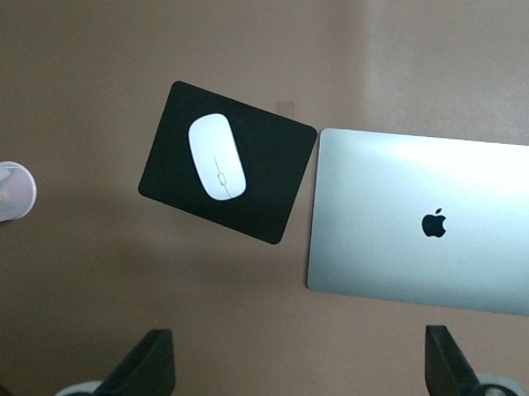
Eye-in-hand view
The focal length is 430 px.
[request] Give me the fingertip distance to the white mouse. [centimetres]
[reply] 41.2
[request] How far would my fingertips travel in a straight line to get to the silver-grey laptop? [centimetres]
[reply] 40.1
